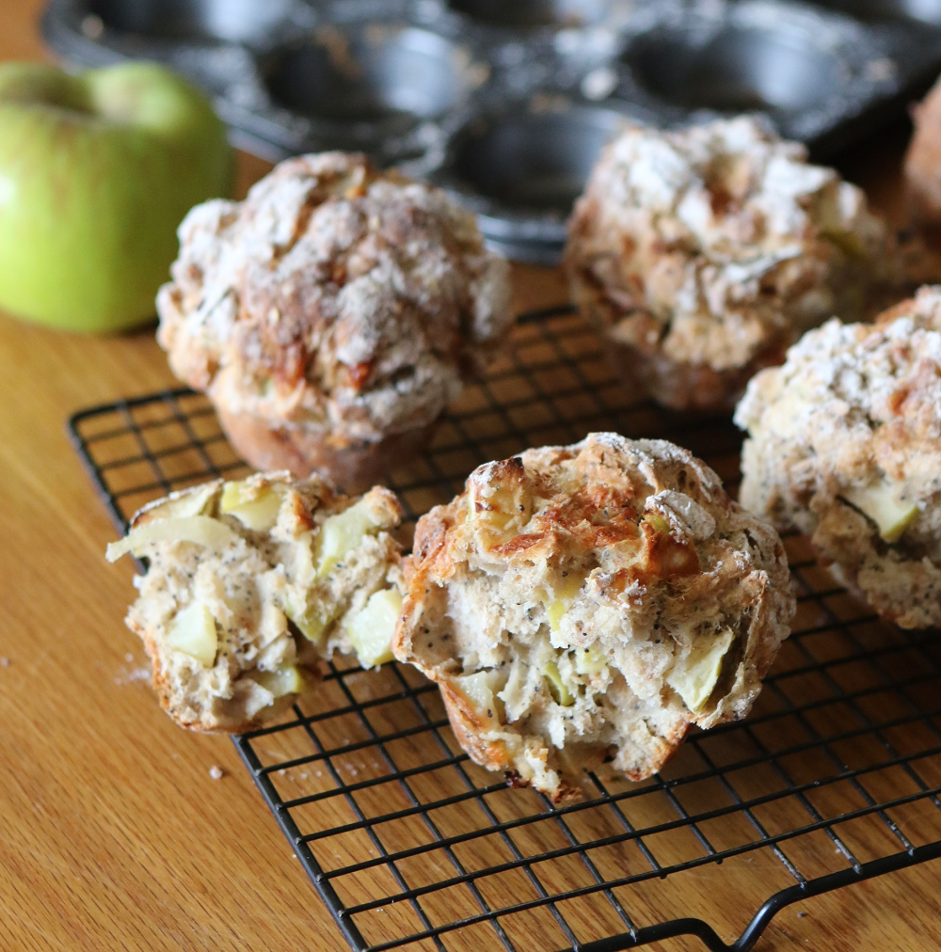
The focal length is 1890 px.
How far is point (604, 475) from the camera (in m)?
0.394
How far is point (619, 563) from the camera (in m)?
0.377
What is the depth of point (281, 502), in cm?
41.8
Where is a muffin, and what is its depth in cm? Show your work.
Pixel: (593, 608)
Endpoints: (395, 656), (784, 564)
Apparent size = sqrt((784 - 395)^2 + (656 - 564)^2) = 400 px
Real size: about 8.2 cm
Depth = focal length * real size / apparent size = 1890 * 8.2 / 400 = 38.7 cm
